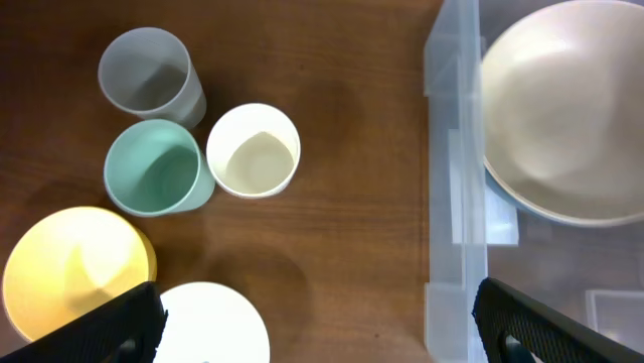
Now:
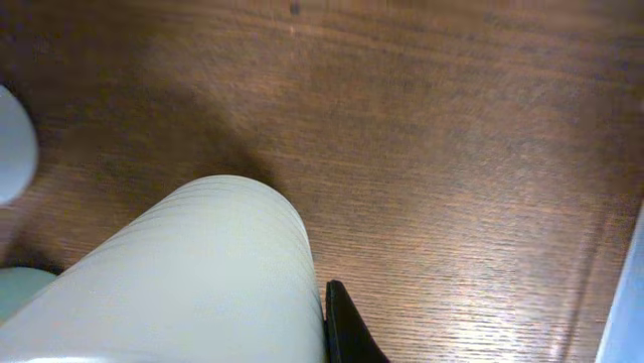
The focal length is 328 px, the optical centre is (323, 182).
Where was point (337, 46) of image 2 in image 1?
[318, 79]
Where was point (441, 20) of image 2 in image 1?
[353, 71]
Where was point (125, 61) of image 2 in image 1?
[244, 83]
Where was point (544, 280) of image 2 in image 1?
[407, 162]
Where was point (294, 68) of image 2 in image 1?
[304, 85]
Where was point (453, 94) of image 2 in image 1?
[360, 93]
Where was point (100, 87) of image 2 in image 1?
[233, 91]
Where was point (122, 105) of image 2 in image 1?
[241, 97]
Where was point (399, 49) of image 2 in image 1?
[340, 80]
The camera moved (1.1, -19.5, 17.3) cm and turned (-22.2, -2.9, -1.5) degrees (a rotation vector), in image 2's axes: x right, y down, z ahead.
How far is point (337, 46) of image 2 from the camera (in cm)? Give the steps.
Match in image 1: (318, 79)
Lens distortion: small
Without the rotation = (318, 79) rotated by (22.2, 2.9, 1.5) degrees = (341, -90)
Parallax in y = -90 − 46 = -136 px
Pixels from centre = -90 − 182 = -272 px
Depth = (focal length × move down − pixels from centre × move ahead) / parallax = (328 × (-19.5) − (-272) × 17.3) / (-136) = (-6396 − (-4705.6)) / (-136) = -1690.4 / (-136) = 12.4 cm
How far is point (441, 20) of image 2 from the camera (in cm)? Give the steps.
Match in image 1: (353, 71)
Lens distortion: small
Without the rotation = (353, 71) rotated by (22.2, 2.9, 1.5) degrees = (385, -102)
Parallax in y = -102 − 20 = -122 px
Pixels from centre = -102 − 182 = -284 px
Depth = (focal length × move down − pixels from centre × move ahead) / parallax = (328 × (-19.5) − (-284) × 17.3) / (-122) = (-6396 − (-4913.2)) / (-122) = -1482.8 / (-122) = 12.2 cm
